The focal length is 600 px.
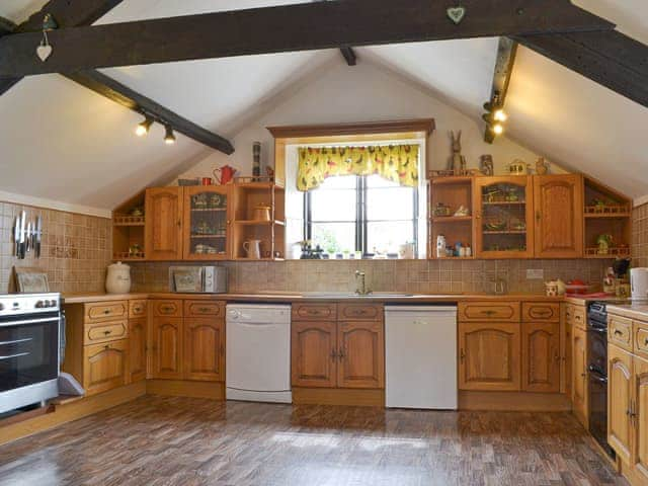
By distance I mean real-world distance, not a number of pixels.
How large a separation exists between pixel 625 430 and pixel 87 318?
374cm

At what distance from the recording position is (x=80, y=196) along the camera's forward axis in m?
5.34

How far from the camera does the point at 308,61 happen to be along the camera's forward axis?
5547mm

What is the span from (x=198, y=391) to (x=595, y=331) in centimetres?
337

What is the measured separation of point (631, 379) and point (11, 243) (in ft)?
14.1

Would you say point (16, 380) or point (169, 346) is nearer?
point (16, 380)

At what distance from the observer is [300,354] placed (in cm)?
515

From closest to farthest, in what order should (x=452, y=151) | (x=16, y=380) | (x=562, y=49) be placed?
(x=562, y=49) → (x=16, y=380) → (x=452, y=151)

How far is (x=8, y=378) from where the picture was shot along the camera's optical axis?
12.6 feet

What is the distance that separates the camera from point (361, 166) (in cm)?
591

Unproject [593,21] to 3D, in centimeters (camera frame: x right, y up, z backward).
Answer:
(123, 101, -274)

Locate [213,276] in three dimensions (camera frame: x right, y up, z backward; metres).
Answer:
(-1.03, -0.32, -5.61)

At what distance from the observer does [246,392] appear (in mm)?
5211

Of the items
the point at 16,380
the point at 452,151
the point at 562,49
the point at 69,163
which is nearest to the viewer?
the point at 562,49

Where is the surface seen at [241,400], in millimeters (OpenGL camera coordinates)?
(-716, -1366, -5230)

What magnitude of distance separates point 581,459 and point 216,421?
2.52 metres

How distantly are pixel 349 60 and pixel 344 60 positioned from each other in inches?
6.6

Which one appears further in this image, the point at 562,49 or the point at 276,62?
the point at 276,62

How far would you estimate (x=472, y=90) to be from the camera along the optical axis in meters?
4.69

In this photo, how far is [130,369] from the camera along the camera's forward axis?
5.19 m

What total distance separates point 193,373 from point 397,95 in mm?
3206

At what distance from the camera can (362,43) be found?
9.73 ft

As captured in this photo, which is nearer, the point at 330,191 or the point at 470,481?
the point at 470,481
